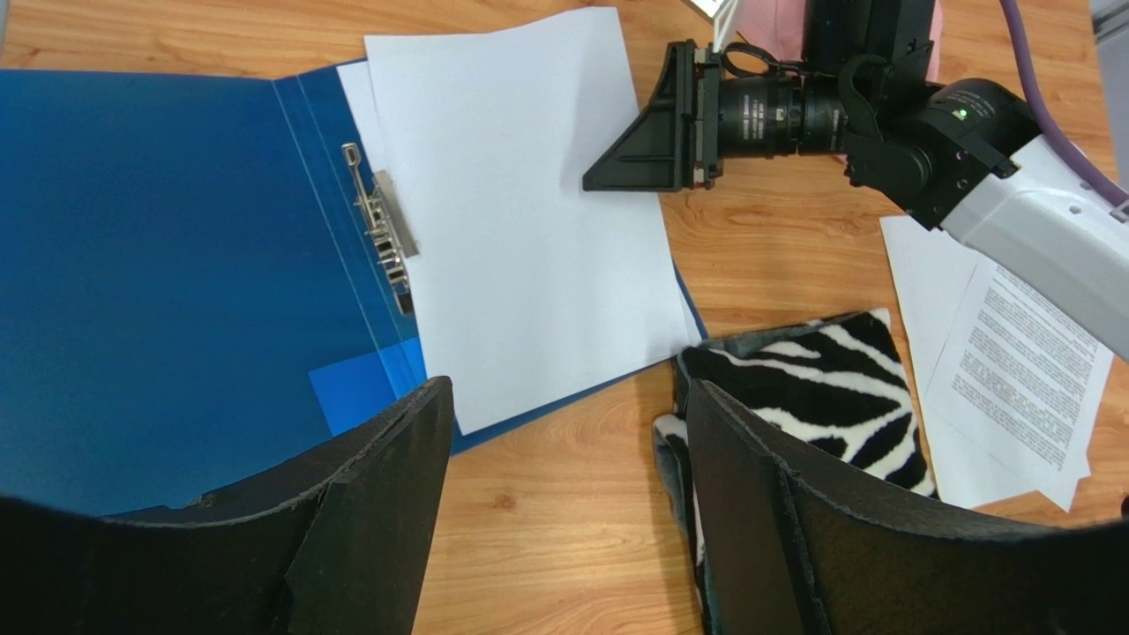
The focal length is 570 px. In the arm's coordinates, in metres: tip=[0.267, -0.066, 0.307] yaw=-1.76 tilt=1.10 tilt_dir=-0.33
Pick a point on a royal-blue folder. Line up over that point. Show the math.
Royal-blue folder: pixel (209, 338)
Going straight down, the gripper lands at: (462, 426)
Offset right in the picture ≈ -0.177 m
Offset up in the picture ≈ 0.056 m
Picture right, in the arm's axes = (cos(yaw), sin(yaw)) = (cos(-1.76), sin(-1.76)) = (-0.188, -0.982)
Picture up, in the arm's axes = (-sin(yaw), cos(yaw)) = (0.982, -0.188)
Move = offset right × picture right + offset up × picture up = -0.177 × (-0.188, -0.982) + 0.056 × (0.982, -0.188) = (0.088, 0.163) m
New position = tip + move = (0.267, -0.066) + (0.088, 0.163) = (0.355, 0.097) m
Length of the move = √(0.088² + 0.163²) = 0.185 m
Lined up before the move (within 0.02 m)? 0.185 ≥ 0.02, so no
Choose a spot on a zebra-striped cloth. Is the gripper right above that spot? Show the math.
Zebra-striped cloth: pixel (813, 373)
Going straight down, the gripper lands at: (462, 426)
Offset right in the picture ≈ 0.283 m
Offset up in the picture ≈ 0.049 m
Picture right, in the arm's axes = (cos(yaw), sin(yaw)) = (cos(-1.76), sin(-1.76)) = (-0.188, -0.982)
Picture up, in the arm's axes = (-sin(yaw), cos(yaw)) = (0.982, -0.188)
Move = offset right × picture right + offset up × picture up = 0.283 × (-0.188, -0.982) + 0.049 × (0.982, -0.188) = (-0.005, -0.287) m
New position = tip + move = (0.267, -0.066) + (-0.005, -0.287) = (0.262, -0.353) m
Length of the move = √((-0.005)² + (-0.287)²) = 0.287 m
Lined up (within 0.02 m)? 0.287 ≥ 0.02, so no
